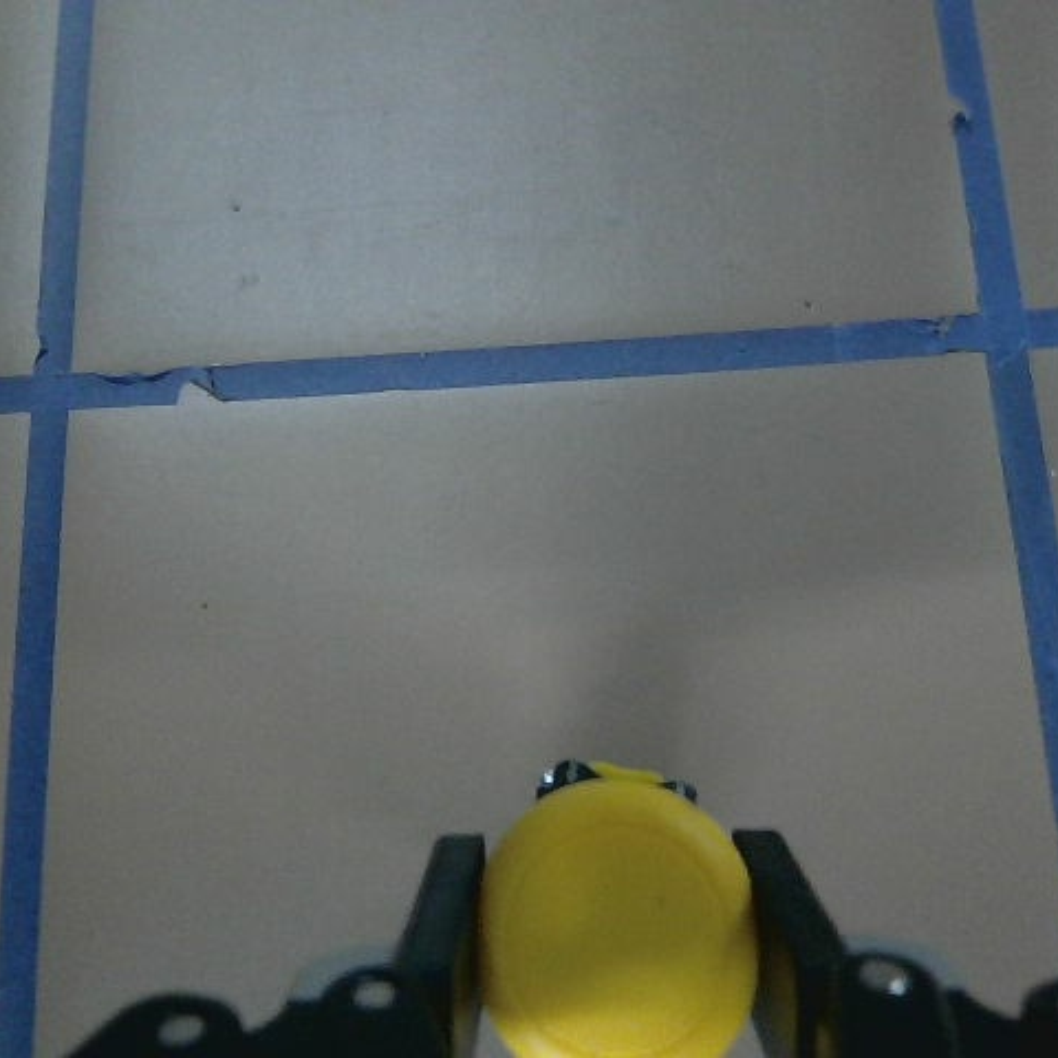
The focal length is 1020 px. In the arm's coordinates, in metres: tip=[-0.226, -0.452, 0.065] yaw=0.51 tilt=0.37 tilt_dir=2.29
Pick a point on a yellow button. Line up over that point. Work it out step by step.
Yellow button: pixel (620, 953)
Where the gripper would land: (606, 905)
Gap right in the image: about 0.002 m
Gap up in the image: about -0.005 m
Image right, in the arm's axes = (cos(yaw), sin(yaw)) = (cos(0.51), sin(0.51)) = (0.873, 0.488)
Image up, in the arm's axes = (-sin(yaw), cos(yaw)) = (-0.488, 0.873)
Move = gap right * image right + gap up * image up = 0.002 * (0.873, 0.488) + (-0.005) * (-0.488, 0.873) = (0.004, -0.003) m
Target = tip + move = (-0.226, -0.452) + (0.004, -0.003) = (-0.222, -0.455) m
Length of the move = sqrt(0.004^2 + (-0.003)^2) = 0.005 m
Lined up to begin with (within 0.02 m)? 0.005 < 0.02, so yes
